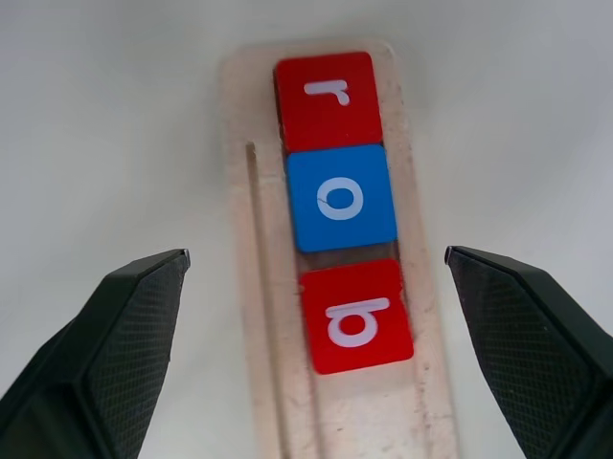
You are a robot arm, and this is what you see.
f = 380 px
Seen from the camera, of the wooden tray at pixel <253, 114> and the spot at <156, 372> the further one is the wooden tray at pixel <253, 114>.
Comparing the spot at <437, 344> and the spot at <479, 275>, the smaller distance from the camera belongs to the spot at <479, 275>.
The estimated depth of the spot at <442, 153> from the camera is thirteen centimetres.
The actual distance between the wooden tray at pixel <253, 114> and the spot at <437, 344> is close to ten centimetres.
